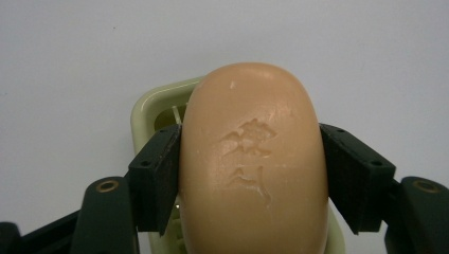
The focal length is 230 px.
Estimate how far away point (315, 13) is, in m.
0.208
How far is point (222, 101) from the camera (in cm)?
8.3
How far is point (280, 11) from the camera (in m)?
0.209
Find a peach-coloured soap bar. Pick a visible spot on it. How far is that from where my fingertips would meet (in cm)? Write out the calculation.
Where the fingertips would meet: pixel (245, 140), depth ~ 11.2 cm
Peach-coloured soap bar: pixel (253, 178), depth ~ 7.2 cm
Ahead = object depth - fingertip depth = 7.2 - 11.2 = -4.0 cm
Right of the fingertips ~ -0.1 cm
Down from the fingertips ~ 1.0 cm
Straight-line distance = sqrt(ahead**2 + right**2 + down**2) = sqrt((-4.0)**2 + (-0.1)**2 + 1.0**2) = 4.1 cm
